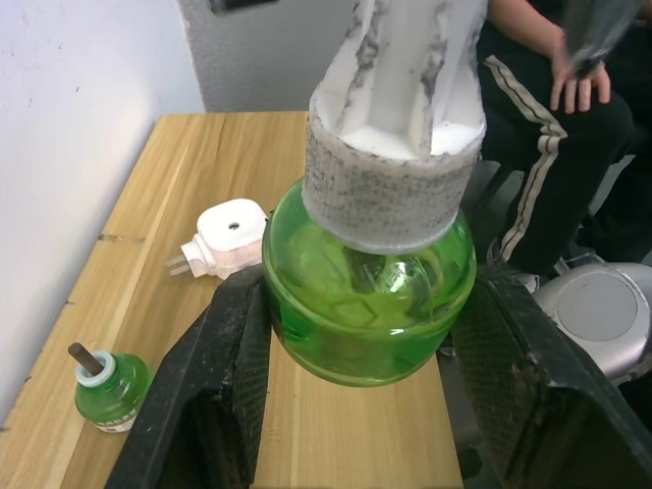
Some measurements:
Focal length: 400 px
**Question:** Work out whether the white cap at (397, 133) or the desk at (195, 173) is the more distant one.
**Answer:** the desk

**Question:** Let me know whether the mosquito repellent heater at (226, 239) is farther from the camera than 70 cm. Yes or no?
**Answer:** no

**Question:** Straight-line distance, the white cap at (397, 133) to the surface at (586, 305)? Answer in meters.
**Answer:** 0.347 m

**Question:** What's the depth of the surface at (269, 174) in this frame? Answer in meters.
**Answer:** 0.438 m

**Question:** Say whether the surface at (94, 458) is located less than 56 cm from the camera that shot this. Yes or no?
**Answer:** yes

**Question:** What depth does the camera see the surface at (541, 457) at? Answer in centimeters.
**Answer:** 6.3 cm

